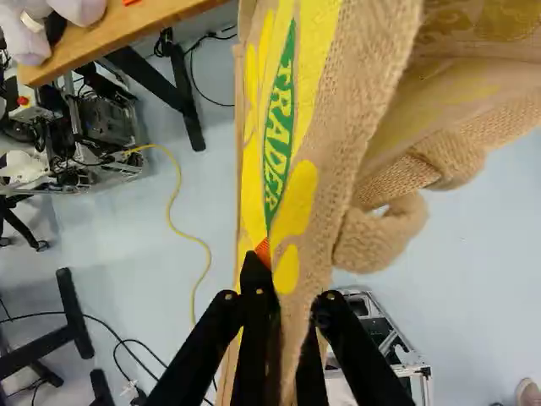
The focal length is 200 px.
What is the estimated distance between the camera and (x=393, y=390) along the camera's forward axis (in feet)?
0.256

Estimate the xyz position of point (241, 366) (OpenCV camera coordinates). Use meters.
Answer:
(-0.016, 0.068, 0.088)

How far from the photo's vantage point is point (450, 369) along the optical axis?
1004 millimetres

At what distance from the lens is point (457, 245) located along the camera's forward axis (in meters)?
0.990

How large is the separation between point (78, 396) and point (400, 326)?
2.143 meters

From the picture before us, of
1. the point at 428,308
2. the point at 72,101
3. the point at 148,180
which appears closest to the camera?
the point at 72,101

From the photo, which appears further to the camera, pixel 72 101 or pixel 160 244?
pixel 160 244

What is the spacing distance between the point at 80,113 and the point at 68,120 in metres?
0.119

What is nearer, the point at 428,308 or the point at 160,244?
the point at 428,308

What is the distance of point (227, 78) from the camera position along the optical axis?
109.7cm

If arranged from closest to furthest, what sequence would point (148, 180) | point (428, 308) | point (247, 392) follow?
point (247, 392), point (428, 308), point (148, 180)

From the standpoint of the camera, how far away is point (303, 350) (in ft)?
0.305

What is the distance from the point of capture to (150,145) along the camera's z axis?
3.734 ft

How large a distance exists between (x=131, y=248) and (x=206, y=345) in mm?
1405

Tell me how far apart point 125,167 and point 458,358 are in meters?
1.870

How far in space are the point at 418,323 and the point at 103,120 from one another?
1.801 meters

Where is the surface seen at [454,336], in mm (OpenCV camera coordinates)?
(890, 636, 1001)

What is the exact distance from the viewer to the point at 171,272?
46.48 inches

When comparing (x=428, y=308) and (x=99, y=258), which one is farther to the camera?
(x=99, y=258)

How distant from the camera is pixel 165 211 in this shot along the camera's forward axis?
116.7 cm

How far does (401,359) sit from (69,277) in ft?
5.989

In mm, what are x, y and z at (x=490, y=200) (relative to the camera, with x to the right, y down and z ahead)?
(1031, -48, 963)

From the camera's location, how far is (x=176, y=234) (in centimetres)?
116.6
